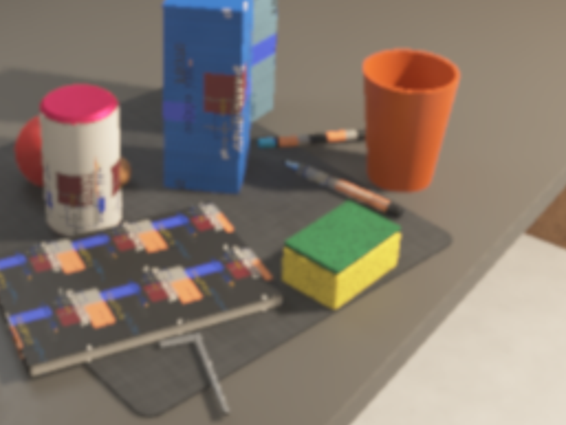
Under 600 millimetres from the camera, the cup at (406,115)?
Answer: no
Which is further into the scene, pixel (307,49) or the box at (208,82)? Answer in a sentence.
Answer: Pixel (307,49) is farther.
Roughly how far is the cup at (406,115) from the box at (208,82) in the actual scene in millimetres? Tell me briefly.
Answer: About 181 millimetres apart.
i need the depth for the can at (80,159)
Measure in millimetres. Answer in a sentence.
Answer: The camera is 894 millimetres from the can at (80,159).
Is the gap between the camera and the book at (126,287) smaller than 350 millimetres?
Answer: no
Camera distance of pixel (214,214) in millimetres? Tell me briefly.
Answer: Roughly 963 millimetres from the viewpoint.
